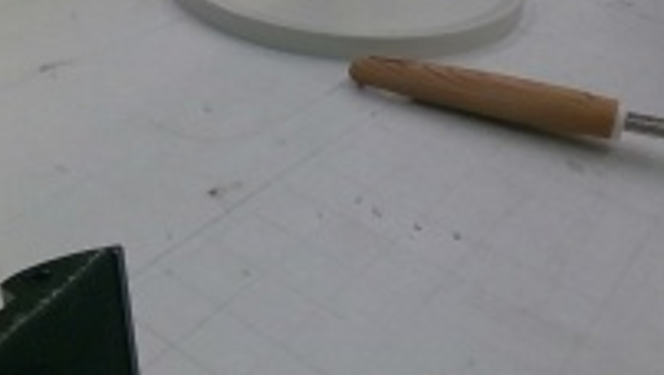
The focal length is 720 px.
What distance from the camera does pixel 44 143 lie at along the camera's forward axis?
0.289 meters

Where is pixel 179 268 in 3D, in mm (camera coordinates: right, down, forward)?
(-49, 27, 237)

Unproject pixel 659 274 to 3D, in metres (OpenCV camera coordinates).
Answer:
(0.120, 0.032, 0.248)

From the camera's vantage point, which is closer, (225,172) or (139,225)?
(139,225)

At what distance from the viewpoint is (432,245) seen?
254 mm

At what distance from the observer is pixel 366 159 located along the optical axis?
29.5 cm

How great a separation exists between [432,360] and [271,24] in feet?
0.686

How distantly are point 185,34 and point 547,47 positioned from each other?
0.642 ft

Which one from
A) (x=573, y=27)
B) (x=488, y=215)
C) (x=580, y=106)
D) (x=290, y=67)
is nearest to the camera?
(x=488, y=215)

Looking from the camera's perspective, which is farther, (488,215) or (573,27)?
(573,27)

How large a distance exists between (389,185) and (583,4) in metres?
0.253

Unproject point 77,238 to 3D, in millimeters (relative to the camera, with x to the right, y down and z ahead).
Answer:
(-83, 17, 245)

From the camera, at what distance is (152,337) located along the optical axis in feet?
0.696

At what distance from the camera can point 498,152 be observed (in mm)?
307

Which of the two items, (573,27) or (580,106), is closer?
(580,106)

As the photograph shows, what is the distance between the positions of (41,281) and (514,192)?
0.224m

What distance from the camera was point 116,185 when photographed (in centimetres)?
27.0

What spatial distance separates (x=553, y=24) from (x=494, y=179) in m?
0.178

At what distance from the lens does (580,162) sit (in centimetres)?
30.6

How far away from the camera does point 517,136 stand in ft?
1.046

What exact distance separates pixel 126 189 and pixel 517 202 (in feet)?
0.486

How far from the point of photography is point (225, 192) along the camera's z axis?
27.1 cm

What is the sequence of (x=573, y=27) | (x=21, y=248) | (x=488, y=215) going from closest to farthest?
(x=21, y=248), (x=488, y=215), (x=573, y=27)
